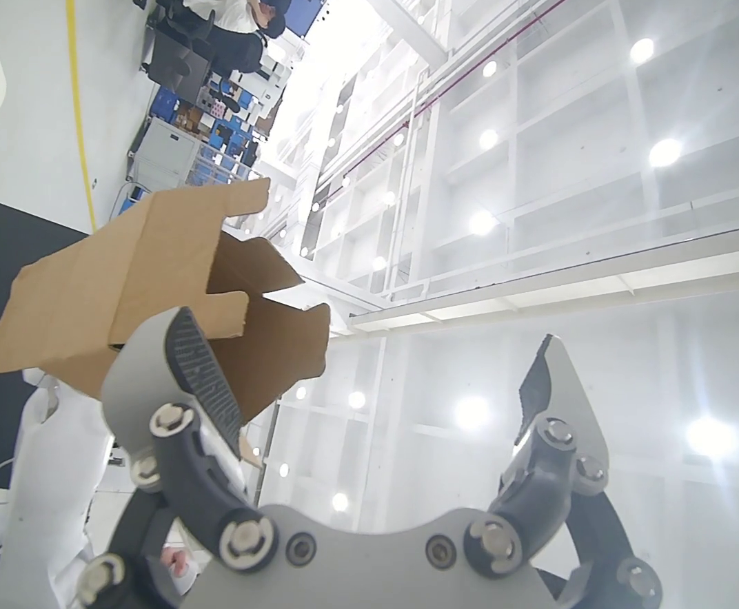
Which one is farther, camera-wise: point (417, 452) or point (398, 203)? Use a full sentence.

Between point (417, 452) and point (398, 203), the greater distance from the camera belongs to point (398, 203).

Who is nearer to the camera, point (457, 321) or point (305, 87)? Use a full sentence.

Between point (457, 321) and point (305, 87), the one more in the foreground is point (457, 321).

Tell me the distance from the camera to point (471, 464). In m, please. Use a full sentence.

From the viewpoint of this photo, point (471, 464) is 6.85 meters away.

depth from camera for point (575, 71)
In m, please. Tell me briefly.

In camera coordinates, point (575, 71) has a depth of 7.31 meters.

In this picture, how far from the camera is point (722, 320) (m)? Use a full sentence.

In this image, the depth of point (722, 320) is roughly 4.63 meters.

Find the real distance, not the image one, between point (722, 320) and point (575, 71). In m, please. Use a full sentence.

The segment joining point (722, 320) and point (575, 71) has a length of 6.19 meters.

